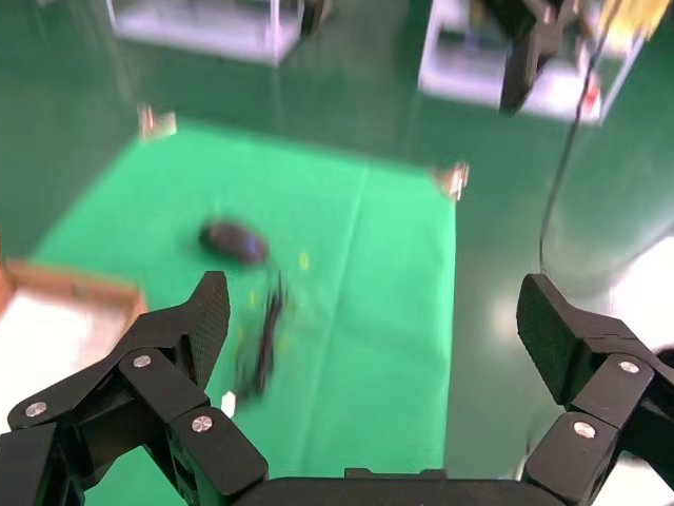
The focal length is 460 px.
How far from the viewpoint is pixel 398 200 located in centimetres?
78.3

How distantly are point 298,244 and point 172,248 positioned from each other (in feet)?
0.597

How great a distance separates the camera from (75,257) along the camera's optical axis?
63.7 centimetres

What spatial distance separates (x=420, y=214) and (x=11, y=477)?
724 millimetres

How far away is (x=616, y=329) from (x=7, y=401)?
0.563 meters

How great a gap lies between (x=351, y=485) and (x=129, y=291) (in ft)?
1.812

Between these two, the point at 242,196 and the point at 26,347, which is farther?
the point at 242,196

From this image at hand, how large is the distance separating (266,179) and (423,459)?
0.503 m

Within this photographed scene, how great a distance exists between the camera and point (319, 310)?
2.030ft

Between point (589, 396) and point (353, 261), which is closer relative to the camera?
point (589, 396)

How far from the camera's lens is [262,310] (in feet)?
2.000

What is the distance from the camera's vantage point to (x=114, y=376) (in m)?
0.108

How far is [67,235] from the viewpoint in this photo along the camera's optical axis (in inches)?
26.09

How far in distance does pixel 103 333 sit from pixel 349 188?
0.439 meters

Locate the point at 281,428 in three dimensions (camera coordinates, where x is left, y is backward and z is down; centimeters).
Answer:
(6.2, -50.9, 19.6)

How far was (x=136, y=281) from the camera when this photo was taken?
2.032 feet

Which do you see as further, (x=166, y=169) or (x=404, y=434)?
(x=166, y=169)

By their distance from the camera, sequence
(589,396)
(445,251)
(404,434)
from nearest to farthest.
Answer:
(589,396) < (404,434) < (445,251)

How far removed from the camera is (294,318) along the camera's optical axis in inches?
23.87

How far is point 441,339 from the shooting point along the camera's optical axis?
0.606 m

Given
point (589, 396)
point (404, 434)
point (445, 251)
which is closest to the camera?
point (589, 396)

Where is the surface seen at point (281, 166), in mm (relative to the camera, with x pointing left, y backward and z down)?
(98, -816, -154)

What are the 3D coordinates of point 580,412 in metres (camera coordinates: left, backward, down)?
(-0.048, -0.087, 0.031)
